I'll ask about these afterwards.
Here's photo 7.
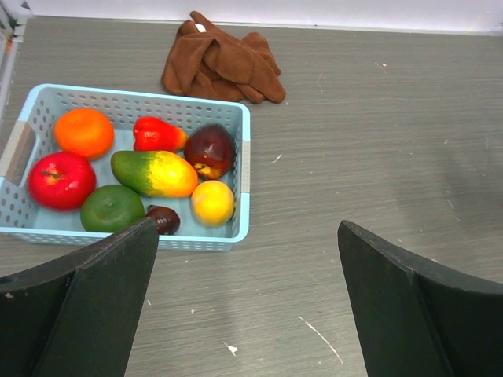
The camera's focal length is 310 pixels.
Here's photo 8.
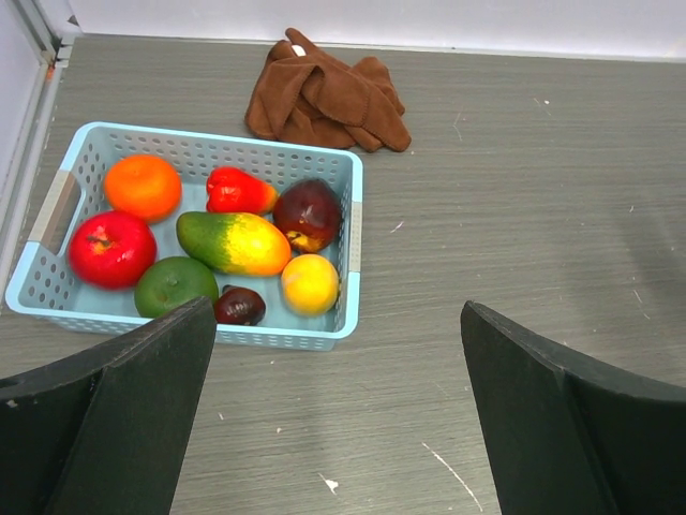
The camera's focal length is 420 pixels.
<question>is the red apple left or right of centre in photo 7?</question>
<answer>Left</answer>
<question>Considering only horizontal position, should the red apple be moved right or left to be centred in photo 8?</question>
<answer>Right</answer>
